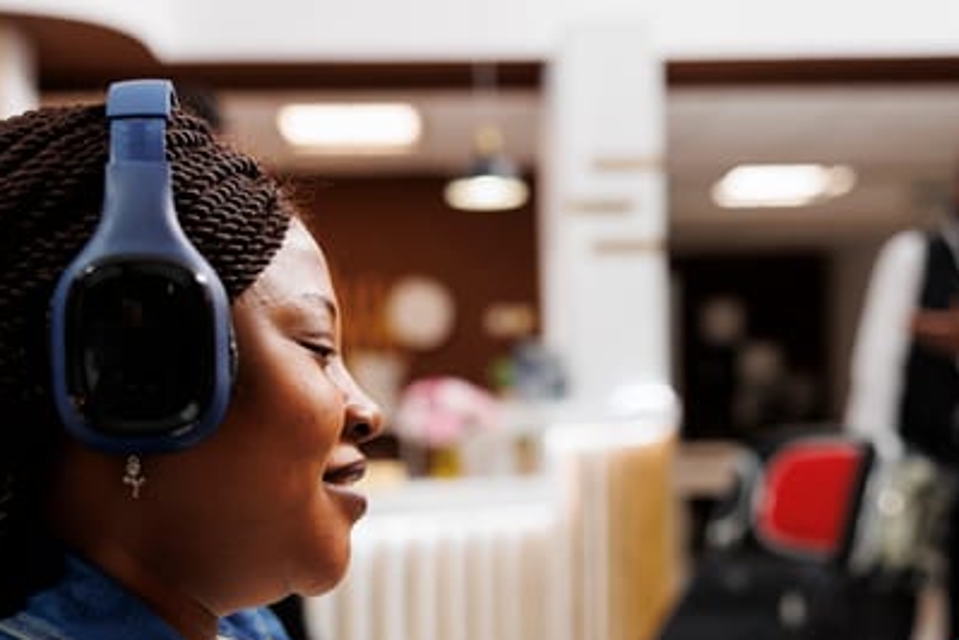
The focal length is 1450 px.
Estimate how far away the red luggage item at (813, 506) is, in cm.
318.4
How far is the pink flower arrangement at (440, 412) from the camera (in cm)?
423.0
